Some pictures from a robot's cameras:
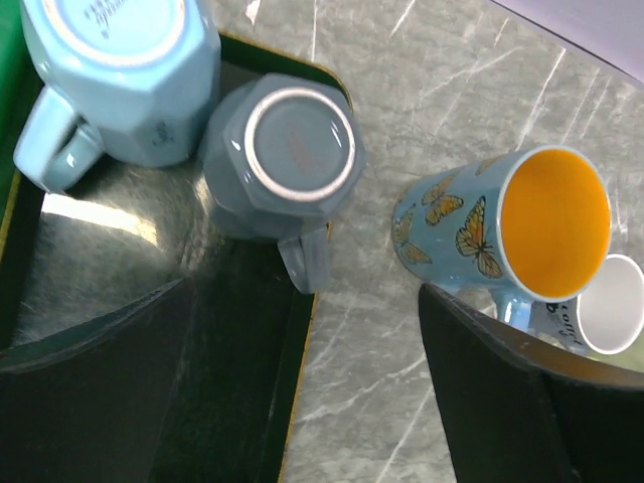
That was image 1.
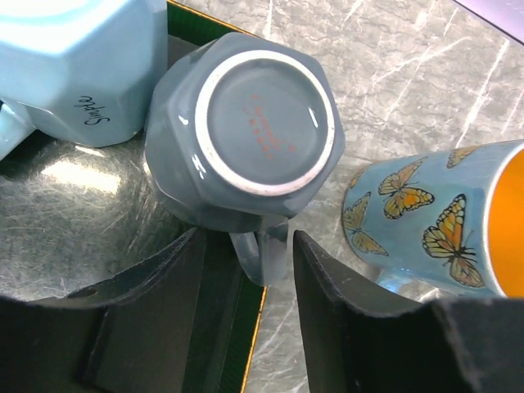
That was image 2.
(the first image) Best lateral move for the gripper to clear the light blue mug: left.
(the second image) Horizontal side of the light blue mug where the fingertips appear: left
